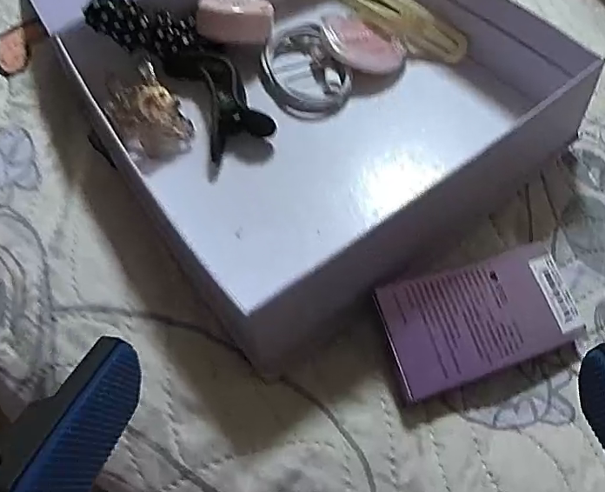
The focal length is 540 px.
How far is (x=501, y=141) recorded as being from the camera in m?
0.208

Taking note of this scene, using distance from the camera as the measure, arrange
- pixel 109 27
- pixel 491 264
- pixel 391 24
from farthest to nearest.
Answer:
pixel 391 24 > pixel 109 27 > pixel 491 264

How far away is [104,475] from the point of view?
19.8cm

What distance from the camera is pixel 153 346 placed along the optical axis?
217 millimetres

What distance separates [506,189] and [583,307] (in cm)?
7.1

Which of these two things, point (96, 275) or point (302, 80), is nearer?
point (96, 275)

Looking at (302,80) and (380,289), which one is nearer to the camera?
(380,289)

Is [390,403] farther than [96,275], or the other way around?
[96,275]

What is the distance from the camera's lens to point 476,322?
21.4 cm

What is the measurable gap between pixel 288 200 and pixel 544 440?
0.540 ft

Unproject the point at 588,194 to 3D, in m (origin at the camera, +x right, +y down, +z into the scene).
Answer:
(0.163, -0.027, 0.273)

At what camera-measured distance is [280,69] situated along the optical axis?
12.56 inches

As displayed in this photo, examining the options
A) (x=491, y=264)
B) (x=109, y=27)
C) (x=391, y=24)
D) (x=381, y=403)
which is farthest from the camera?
(x=391, y=24)

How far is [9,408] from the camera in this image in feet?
0.720

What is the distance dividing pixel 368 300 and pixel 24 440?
16.3 centimetres

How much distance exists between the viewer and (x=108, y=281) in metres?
0.232

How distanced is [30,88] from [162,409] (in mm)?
234

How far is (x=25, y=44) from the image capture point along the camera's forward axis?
1.105ft

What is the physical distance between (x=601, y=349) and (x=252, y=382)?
0.474 ft

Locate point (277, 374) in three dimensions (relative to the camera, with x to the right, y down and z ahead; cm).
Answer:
(-1.1, 5.3, 21.6)

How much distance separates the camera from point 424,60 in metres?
0.316

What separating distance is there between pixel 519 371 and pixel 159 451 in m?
0.155

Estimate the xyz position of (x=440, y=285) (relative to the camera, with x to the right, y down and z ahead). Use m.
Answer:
(0.058, 0.017, 0.222)
